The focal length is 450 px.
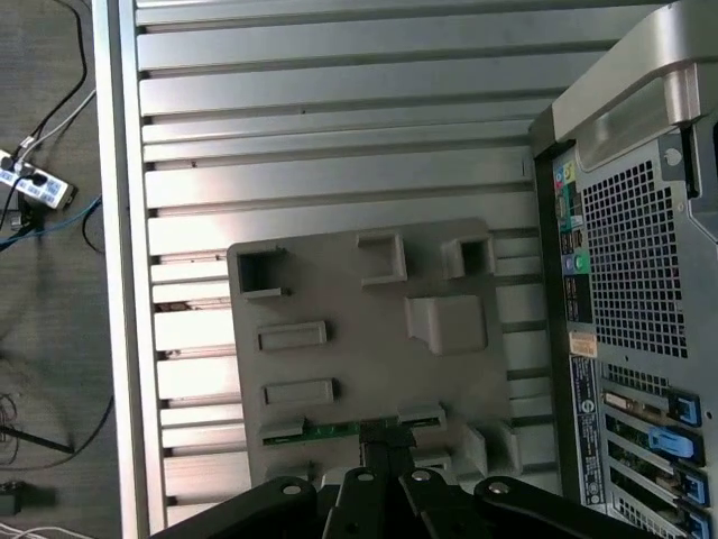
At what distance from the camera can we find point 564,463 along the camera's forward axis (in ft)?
1.165

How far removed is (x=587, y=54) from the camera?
0.382 m

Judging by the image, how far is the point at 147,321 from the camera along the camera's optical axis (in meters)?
0.366

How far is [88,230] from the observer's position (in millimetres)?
1185

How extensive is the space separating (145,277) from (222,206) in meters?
0.087

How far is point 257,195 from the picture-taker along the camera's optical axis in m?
0.372

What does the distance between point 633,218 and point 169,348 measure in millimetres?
350

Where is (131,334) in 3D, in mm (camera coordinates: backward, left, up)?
(-367, 187, -48)

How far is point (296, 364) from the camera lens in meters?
0.360

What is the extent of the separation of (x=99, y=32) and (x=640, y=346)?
47.8 centimetres

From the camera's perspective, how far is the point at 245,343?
36.0cm

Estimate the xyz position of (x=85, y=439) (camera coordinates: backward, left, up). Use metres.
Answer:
(-1.161, 0.716, -0.432)

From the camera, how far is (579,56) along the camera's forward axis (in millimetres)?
382

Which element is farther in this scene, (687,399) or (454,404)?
(454,404)

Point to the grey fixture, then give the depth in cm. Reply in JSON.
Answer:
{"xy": [370, 371], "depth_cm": 36.2}

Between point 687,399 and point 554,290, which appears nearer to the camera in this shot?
point 687,399

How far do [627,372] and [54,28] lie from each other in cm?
157.7

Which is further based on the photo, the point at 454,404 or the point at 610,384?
the point at 454,404
